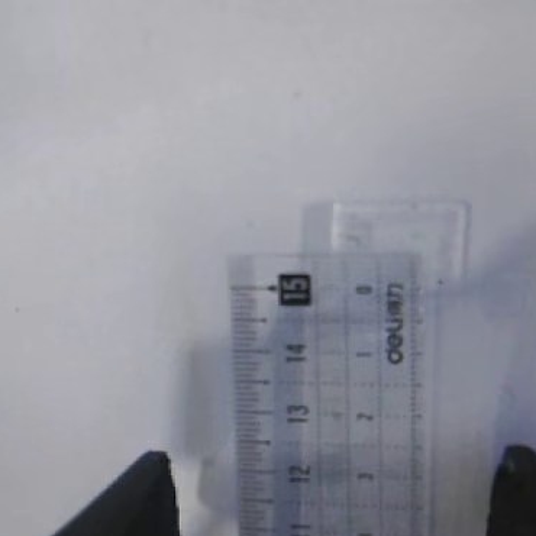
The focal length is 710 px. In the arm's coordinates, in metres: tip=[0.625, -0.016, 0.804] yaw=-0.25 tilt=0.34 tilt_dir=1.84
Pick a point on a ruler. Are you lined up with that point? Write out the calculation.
Ruler: pixel (332, 433)
Where the gripper would land: (329, 469)
Offset right in the picture ≈ 0.001 m
Offset up in the picture ≈ 0.008 m
Picture right, in the arm's axes = (cos(yaw), sin(yaw)) = (cos(-0.25), sin(-0.25)) = (0.969, -0.247)
Picture up, in the arm's axes = (-sin(yaw), cos(yaw)) = (0.247, 0.969)
Move = offset right × picture right + offset up × picture up = 0.001 × (0.969, -0.247) + 0.008 × (0.247, 0.969) = (0.003, 0.008) m
Goal = tip + move = (0.625, -0.016) + (0.003, 0.008) = (0.628, -0.008) m
Distance to move = √(0.003² + 0.008²) = 0.009 m
Lined up (within 0.02 m)? 0.009 < 0.02, so yes
